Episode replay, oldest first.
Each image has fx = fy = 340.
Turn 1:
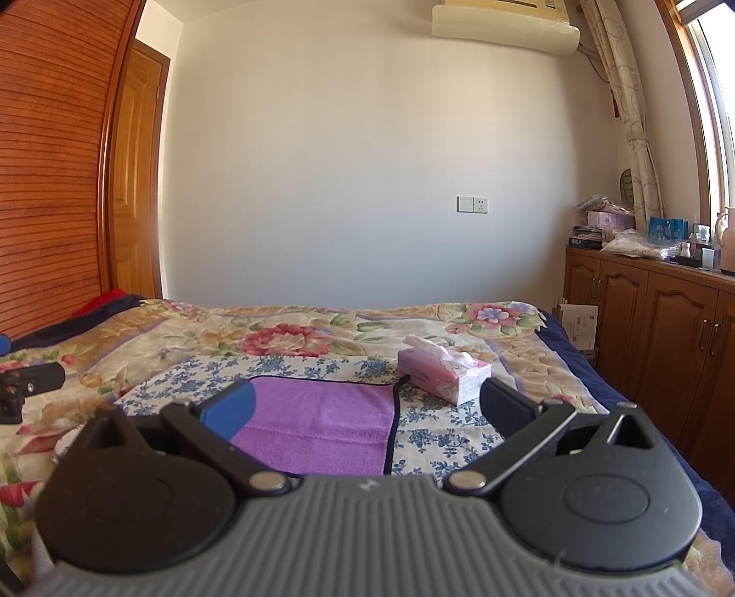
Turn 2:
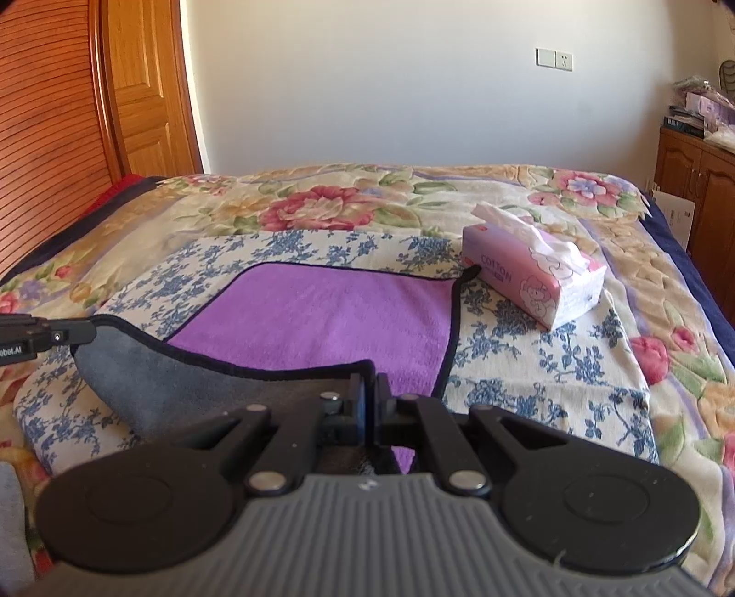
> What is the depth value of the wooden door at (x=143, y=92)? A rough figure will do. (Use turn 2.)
1.2 metres
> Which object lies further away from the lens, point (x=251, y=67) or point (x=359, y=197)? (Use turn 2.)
point (x=251, y=67)
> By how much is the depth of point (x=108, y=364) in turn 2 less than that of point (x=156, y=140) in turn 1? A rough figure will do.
1.5 metres
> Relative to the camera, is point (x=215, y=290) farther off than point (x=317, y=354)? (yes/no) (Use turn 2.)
yes
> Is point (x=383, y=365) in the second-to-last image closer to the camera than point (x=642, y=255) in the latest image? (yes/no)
no
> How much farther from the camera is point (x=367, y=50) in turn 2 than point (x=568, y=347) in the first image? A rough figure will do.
0.5 metres
